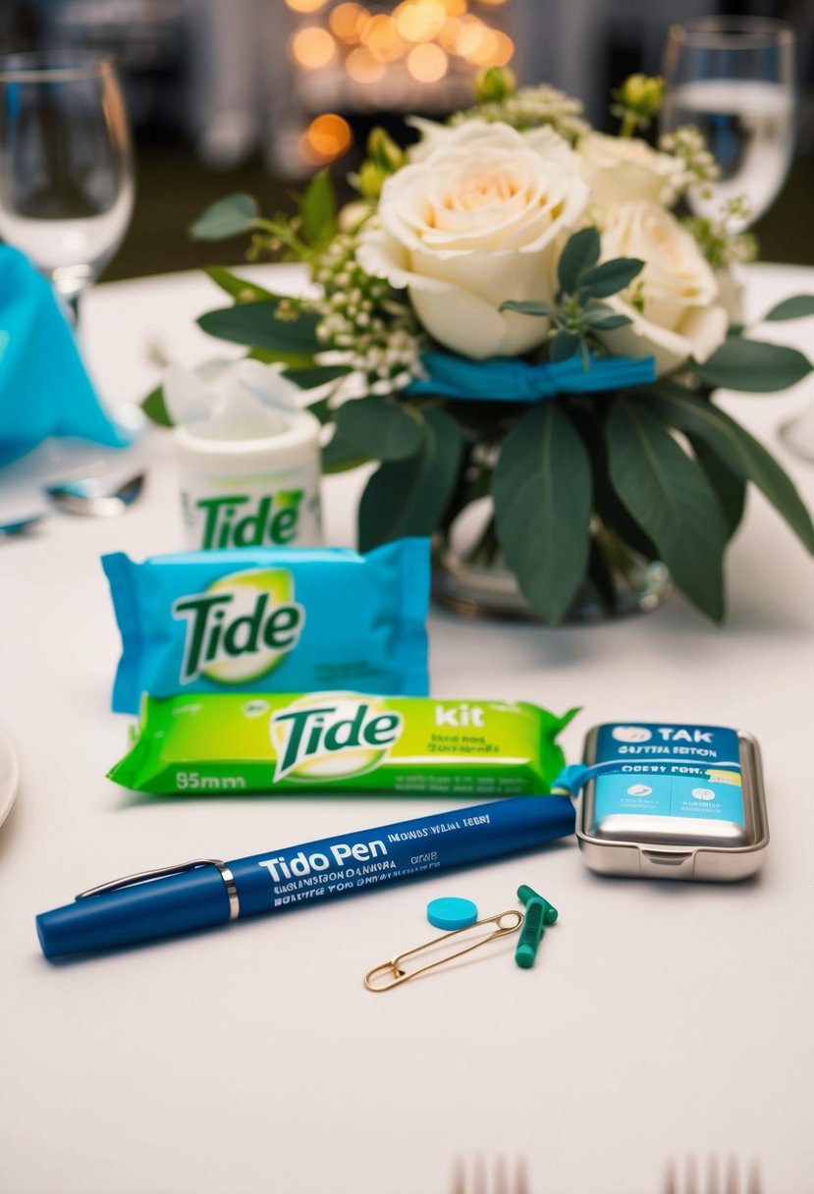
[request] Please, the length of the green tide package at (342,746)? A rough figure will do. Say it as you would aloud.
[reply] Five inches
[request] Next: the wine glass at (732,108) or the green tide package at (342,746), which is closer to the camera?
[reply] The green tide package
[request] Find the true width of the metal mint tin. A rough figure will do. Say it as you would aloud.
[reply] Two inches
